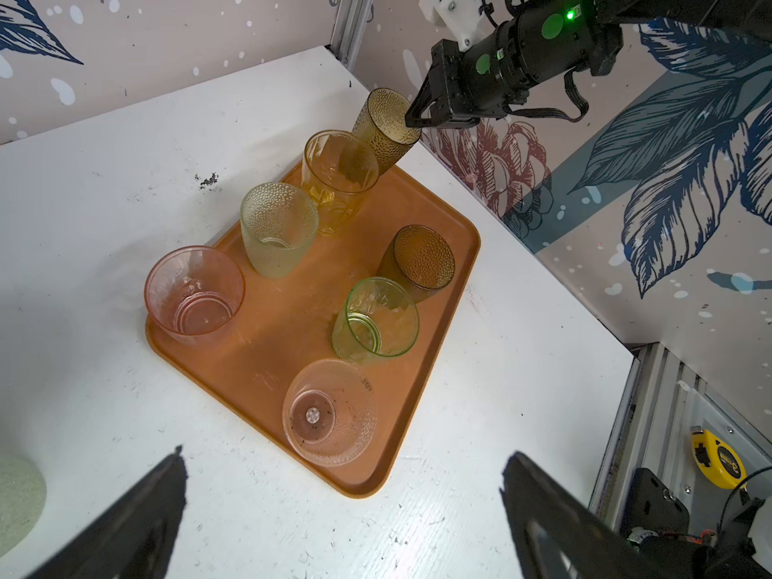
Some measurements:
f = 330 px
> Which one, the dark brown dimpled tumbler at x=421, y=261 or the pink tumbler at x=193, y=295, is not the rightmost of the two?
The pink tumbler
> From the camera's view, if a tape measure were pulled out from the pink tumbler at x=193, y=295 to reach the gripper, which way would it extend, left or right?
Right
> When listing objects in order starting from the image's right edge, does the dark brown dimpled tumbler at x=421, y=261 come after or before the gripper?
Before
